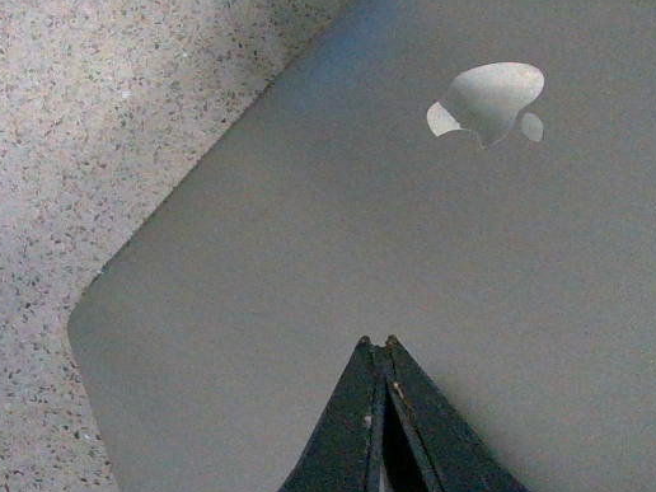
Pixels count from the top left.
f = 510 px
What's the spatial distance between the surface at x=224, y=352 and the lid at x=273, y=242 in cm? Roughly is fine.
Around 4 centimeters, point to point.
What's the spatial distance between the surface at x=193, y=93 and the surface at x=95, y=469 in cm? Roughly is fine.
Around 16 centimeters, point to point.
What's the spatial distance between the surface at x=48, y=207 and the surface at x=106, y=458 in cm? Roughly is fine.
Around 11 centimeters, point to point.
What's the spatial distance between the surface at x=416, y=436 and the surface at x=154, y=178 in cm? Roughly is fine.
Around 18 centimeters, point to point.
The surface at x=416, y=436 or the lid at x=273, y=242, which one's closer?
The surface at x=416, y=436 is in front.
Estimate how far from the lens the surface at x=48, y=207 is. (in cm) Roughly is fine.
It's about 22 centimeters away.
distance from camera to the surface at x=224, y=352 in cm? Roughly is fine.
The surface at x=224, y=352 sits about 19 centimeters away.
